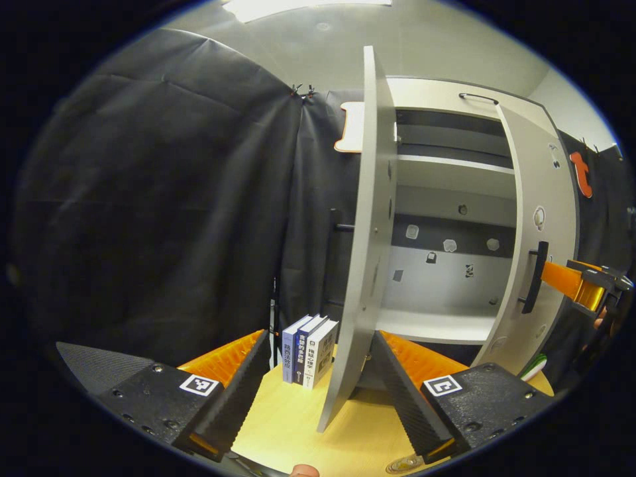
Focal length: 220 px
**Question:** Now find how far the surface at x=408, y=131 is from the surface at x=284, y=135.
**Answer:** around 19.5 in

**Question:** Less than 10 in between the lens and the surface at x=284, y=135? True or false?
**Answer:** false

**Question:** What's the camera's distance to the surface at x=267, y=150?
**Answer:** around 27.8 in

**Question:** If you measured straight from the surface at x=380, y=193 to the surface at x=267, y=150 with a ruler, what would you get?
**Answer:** around 24.6 in

